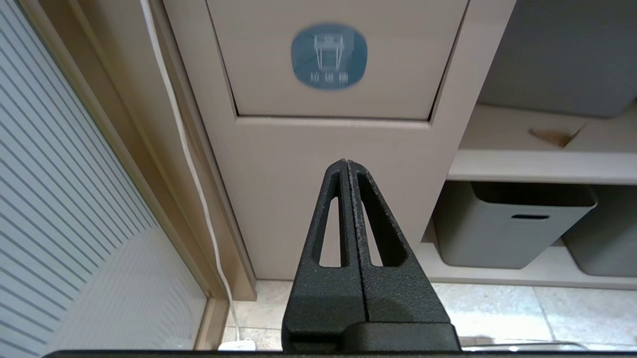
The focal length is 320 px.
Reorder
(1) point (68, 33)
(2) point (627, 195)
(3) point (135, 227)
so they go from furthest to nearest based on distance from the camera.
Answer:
1. (2) point (627, 195)
2. (3) point (135, 227)
3. (1) point (68, 33)

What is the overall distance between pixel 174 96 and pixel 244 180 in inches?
8.53

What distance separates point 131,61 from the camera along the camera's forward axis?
37.1cm

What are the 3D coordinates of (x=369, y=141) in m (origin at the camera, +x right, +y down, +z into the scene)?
(0.082, -0.067, 0.517)

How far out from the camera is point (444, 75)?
43.0 centimetres

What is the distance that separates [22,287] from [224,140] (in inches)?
12.13

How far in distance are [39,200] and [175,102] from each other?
0.17 metres

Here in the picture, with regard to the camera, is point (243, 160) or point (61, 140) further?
point (243, 160)

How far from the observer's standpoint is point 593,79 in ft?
2.01

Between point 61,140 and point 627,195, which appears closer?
point 61,140

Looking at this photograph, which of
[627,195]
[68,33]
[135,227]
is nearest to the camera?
[68,33]

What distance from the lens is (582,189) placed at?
705 millimetres

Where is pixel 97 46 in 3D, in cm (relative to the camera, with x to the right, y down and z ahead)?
(-24.2, -15.1, 35.2)

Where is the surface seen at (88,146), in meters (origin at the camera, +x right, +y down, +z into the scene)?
(-0.270, -0.043, 0.377)

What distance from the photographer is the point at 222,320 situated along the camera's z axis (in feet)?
2.72

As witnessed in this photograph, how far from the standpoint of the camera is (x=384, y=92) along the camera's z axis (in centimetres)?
46.1

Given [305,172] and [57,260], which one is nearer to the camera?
[57,260]

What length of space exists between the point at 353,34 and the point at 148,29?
0.23 metres

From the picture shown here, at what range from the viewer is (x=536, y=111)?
696mm

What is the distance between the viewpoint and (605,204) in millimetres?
783

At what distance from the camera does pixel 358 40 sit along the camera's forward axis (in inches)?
15.74

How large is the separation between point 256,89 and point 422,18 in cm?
23.7

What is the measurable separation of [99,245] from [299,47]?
358 mm
